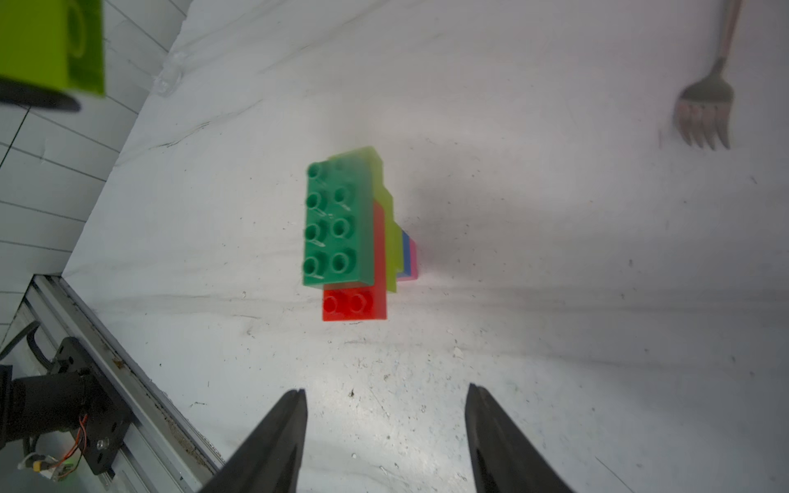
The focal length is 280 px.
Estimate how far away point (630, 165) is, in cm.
19.6
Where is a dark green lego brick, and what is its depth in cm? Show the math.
Position in the image: (338, 264)
Opposite edges: (336, 158), (338, 288)
Span in pixels = sqrt((338 - 336)^2 + (288 - 158)^2) = 130 px
Actual span ≈ 6.4 cm
Depth = focal length * actual span / span in pixels = 280 * 6.4 / 130 = 13.8 cm
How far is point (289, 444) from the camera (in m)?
0.082
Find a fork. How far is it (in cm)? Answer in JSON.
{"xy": [702, 110], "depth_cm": 18.4}
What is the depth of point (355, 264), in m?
0.134
